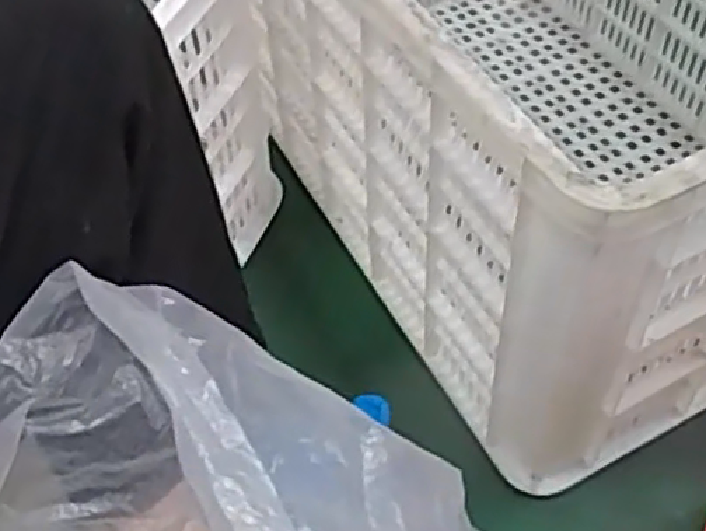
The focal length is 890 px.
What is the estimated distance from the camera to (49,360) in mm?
382

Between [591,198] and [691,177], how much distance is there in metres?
0.051

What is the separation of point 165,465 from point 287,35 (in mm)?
462

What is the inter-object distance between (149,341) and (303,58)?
0.456m

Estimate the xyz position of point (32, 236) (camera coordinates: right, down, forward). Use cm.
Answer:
(-13.9, -1.4, 39.4)

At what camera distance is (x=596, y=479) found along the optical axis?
0.706m

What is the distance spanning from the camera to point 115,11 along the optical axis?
40.5 centimetres

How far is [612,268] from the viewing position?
0.478m

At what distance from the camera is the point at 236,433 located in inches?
12.90

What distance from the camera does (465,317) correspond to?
0.665m

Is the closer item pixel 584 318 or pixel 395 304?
pixel 584 318

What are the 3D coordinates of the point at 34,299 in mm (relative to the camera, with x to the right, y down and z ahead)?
(-132, 13, 377)

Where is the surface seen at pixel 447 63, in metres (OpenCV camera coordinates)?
(0.054, -0.115, 0.501)

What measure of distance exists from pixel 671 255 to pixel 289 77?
42.0cm

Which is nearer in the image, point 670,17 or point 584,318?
point 584,318

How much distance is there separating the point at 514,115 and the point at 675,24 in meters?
0.496

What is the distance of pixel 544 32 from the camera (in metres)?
1.029

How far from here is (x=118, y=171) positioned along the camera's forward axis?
40.3 cm

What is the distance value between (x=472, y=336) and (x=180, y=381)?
373mm

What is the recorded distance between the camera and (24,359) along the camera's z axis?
1.231ft
